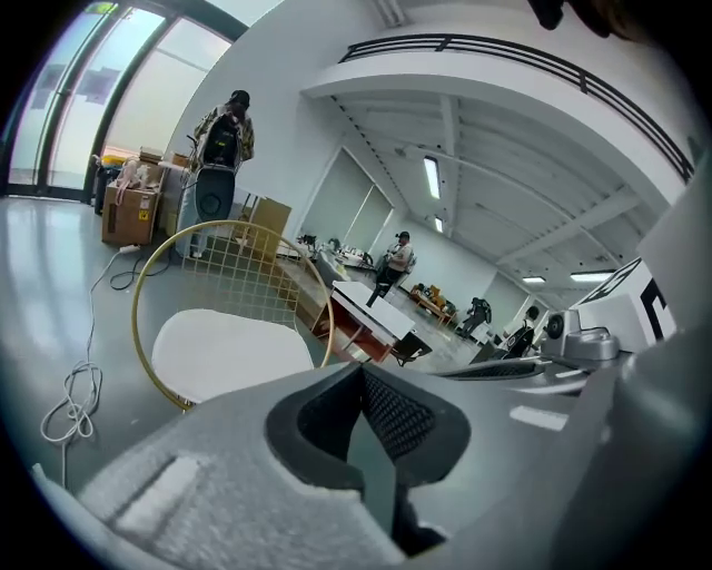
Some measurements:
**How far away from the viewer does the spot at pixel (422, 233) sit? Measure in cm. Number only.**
486.8

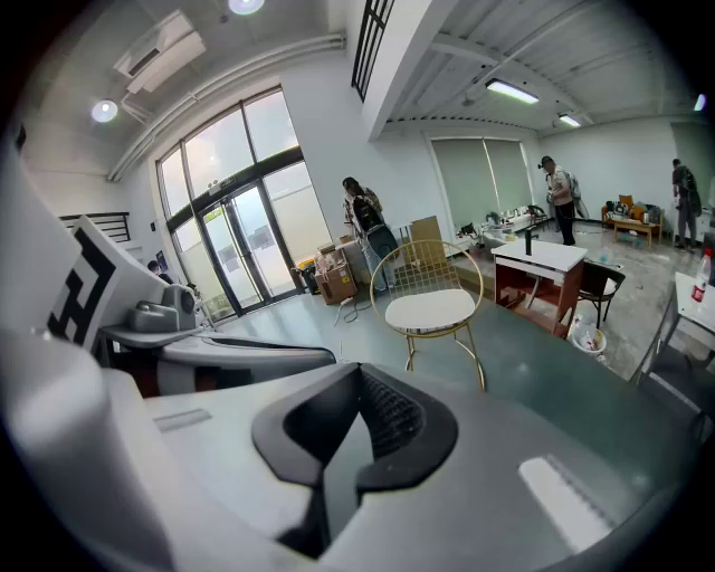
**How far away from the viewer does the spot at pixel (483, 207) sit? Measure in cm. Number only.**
294.2

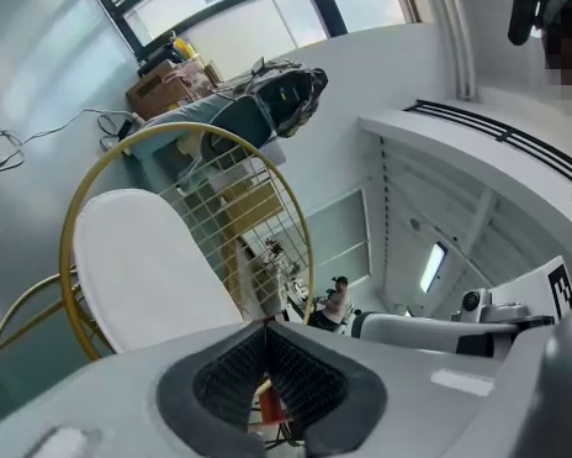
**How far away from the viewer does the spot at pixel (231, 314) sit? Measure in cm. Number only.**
37.4

